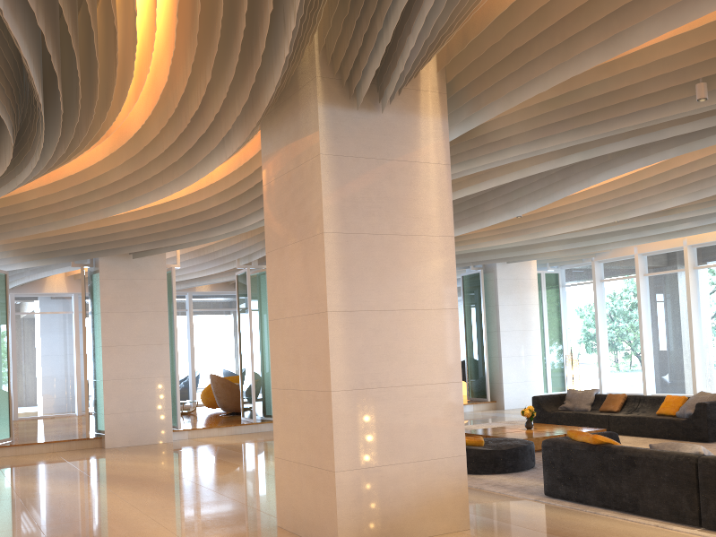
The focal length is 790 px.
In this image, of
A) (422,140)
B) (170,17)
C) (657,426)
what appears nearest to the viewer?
(170,17)

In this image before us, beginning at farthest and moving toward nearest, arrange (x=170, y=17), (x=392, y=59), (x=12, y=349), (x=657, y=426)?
(x=12, y=349) > (x=657, y=426) > (x=170, y=17) > (x=392, y=59)

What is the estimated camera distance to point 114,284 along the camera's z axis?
14872mm

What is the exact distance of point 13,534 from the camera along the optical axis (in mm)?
7321

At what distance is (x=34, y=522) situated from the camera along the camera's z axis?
25.8 ft

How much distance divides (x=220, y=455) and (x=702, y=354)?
10687mm

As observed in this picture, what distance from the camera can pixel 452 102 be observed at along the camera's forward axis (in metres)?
7.23

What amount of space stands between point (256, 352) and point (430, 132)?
10974 millimetres

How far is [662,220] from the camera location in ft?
44.6

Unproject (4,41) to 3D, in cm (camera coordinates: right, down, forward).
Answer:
(-258, -165, 592)

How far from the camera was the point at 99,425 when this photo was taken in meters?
14.9

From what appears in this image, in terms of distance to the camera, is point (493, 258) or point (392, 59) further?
point (493, 258)

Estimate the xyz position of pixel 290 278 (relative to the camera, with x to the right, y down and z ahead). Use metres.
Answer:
(-0.58, 0.09, 6.86)

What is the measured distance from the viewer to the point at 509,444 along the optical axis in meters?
9.61

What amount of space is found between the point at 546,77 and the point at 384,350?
2.48m

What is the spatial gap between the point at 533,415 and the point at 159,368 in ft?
23.4

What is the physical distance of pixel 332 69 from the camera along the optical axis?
21.3 feet

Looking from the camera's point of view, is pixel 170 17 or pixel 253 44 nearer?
pixel 253 44

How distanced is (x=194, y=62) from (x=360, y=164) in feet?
6.13

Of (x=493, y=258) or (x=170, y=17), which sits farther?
(x=493, y=258)

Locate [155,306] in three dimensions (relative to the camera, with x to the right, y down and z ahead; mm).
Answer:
(-3865, 722, 15179)

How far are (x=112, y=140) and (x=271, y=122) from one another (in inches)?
105

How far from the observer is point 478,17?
6.16 meters
